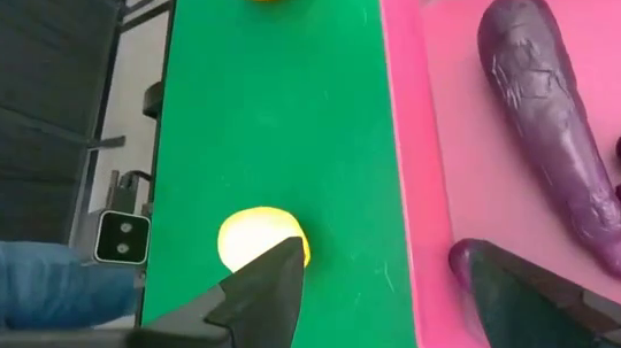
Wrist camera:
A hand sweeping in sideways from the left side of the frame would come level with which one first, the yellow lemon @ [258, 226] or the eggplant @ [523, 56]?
The yellow lemon.
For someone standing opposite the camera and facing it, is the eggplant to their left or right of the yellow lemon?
Left.
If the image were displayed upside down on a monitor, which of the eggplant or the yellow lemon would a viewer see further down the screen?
The eggplant.
